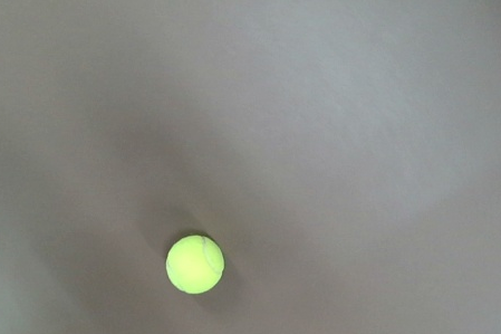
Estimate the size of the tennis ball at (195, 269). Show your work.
True size ≈ 6.4 cm
Edges: (195, 235), (195, 293)
Size in the image = 293 - 235 = 58 px
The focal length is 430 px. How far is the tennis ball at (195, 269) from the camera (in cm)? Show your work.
Distance = focal length · true size / size in the image = 430 · 6.4 / 58 = 47.4 cm
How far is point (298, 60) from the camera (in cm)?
44.3
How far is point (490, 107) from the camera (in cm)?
43.4
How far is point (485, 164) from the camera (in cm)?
44.8
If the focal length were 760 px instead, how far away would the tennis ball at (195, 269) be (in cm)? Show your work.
Distance = focal length · true size / size in the image = 760 · 6.4 / 58 = 83.9 cm
